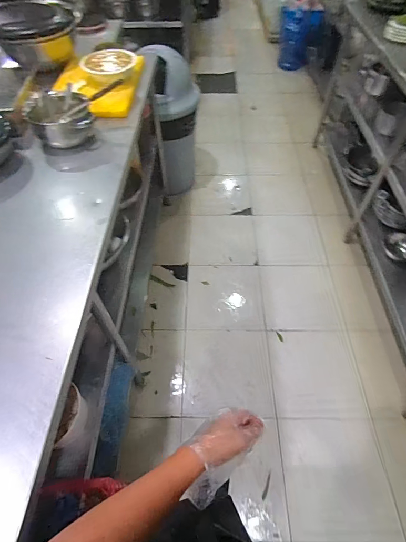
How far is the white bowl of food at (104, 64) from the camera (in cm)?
120.8
